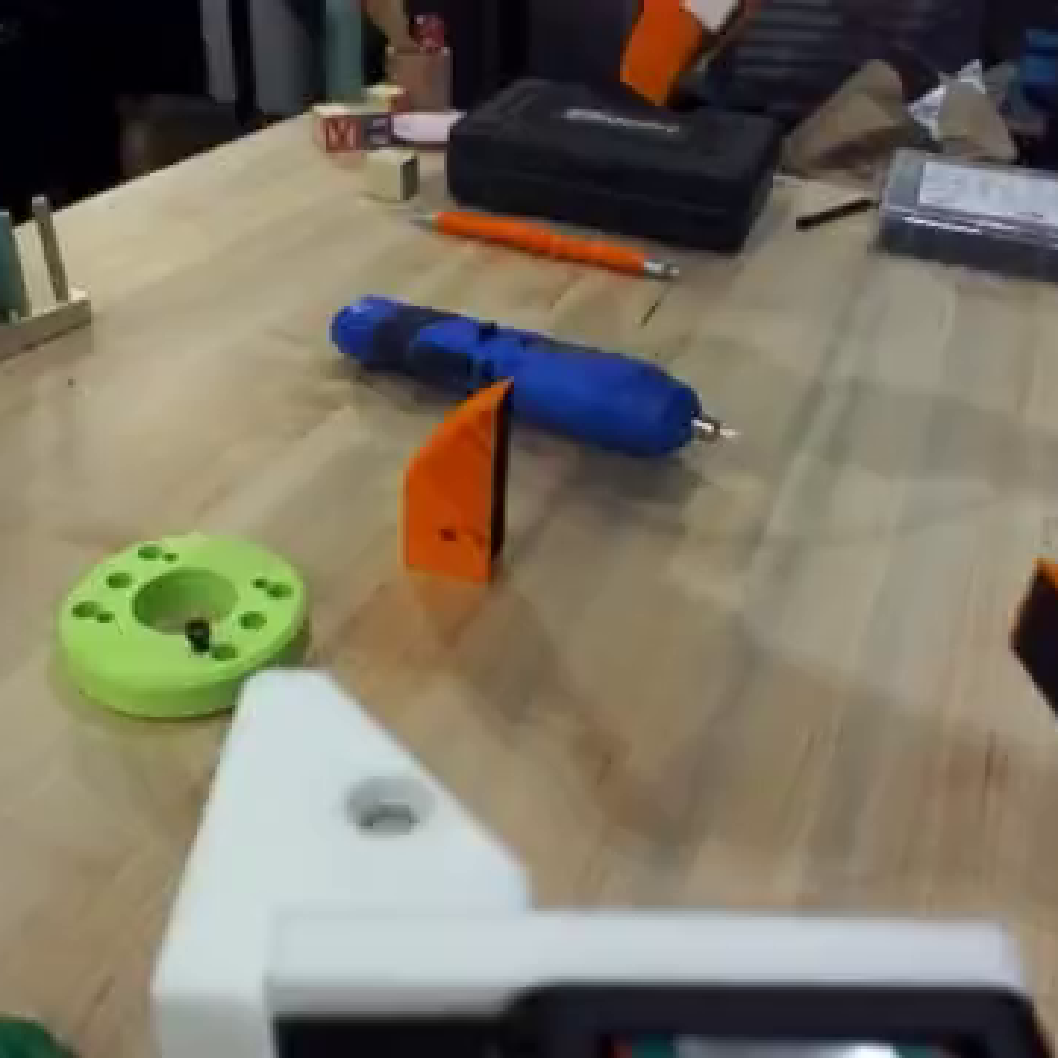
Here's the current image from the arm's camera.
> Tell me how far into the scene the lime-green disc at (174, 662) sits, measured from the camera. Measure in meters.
0.37
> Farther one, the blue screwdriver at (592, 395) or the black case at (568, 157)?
black case
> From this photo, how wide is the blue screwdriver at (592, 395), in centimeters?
4
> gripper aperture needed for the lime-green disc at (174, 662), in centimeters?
9
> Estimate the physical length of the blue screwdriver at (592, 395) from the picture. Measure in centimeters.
22
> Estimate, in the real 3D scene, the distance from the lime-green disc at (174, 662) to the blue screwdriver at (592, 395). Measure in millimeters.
242
